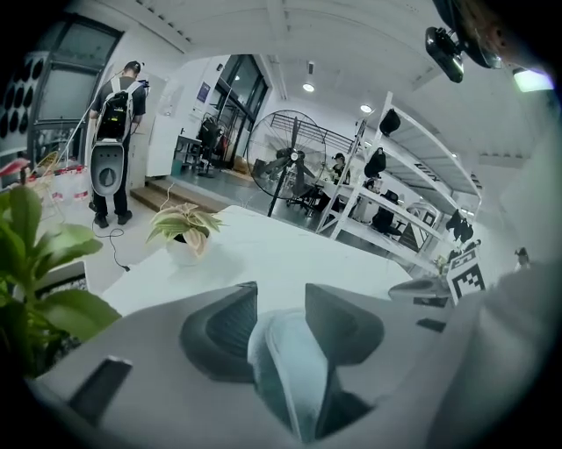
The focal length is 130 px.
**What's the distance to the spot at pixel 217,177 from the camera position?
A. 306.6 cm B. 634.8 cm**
A

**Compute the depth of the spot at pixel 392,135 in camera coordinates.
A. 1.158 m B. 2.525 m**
A

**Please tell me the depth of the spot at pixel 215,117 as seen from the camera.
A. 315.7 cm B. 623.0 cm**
A

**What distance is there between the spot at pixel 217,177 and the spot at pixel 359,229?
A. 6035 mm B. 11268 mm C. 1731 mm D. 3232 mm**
D

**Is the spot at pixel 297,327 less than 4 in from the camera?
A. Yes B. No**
B

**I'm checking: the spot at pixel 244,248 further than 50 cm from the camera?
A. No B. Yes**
A

